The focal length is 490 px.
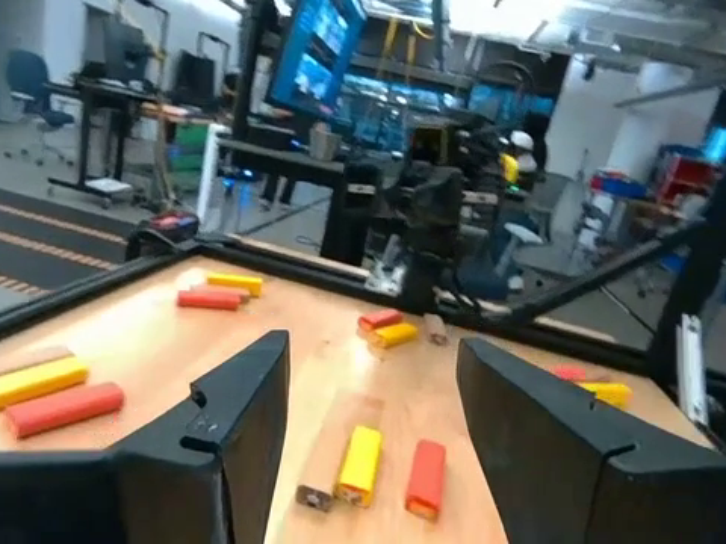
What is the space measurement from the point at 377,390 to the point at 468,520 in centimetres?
17.5

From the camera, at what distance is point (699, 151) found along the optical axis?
199.23 inches

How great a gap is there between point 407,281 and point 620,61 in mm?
5438

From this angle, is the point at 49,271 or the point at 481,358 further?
the point at 49,271

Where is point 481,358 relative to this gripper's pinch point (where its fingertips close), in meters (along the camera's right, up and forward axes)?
(0.018, 0.004, -0.017)

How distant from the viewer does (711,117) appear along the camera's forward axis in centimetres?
501.1

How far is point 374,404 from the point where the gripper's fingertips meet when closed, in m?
0.386

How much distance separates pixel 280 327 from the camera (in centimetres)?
60.0

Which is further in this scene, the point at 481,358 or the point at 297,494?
the point at 297,494

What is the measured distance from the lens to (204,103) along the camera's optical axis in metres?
4.846

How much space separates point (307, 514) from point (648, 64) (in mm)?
5955

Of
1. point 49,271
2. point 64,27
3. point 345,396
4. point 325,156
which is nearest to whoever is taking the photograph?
point 345,396

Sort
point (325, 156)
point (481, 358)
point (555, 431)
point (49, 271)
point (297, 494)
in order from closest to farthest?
point (555, 431) < point (481, 358) < point (297, 494) < point (325, 156) < point (49, 271)

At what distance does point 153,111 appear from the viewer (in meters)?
4.148

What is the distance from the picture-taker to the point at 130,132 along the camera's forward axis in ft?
13.926

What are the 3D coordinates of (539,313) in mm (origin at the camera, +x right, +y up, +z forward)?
(262, -62, 746)

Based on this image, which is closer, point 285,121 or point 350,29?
point 285,121

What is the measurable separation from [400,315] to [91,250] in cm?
288.3

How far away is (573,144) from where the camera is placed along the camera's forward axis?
5.363 m

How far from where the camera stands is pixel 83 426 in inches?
13.45

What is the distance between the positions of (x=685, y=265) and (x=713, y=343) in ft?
12.514

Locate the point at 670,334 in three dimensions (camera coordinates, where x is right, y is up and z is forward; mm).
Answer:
(437, -90, 716)

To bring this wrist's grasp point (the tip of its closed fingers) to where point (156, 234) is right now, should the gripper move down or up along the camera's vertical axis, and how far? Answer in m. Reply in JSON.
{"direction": "up", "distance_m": 0.075}

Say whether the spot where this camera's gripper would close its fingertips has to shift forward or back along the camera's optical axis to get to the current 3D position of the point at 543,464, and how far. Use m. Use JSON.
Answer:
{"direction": "back", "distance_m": 0.039}

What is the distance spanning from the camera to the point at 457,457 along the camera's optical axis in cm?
42.6

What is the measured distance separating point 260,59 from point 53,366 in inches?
46.91

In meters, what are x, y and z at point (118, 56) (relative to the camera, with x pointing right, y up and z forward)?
(-1.955, 1.724, 3.797)
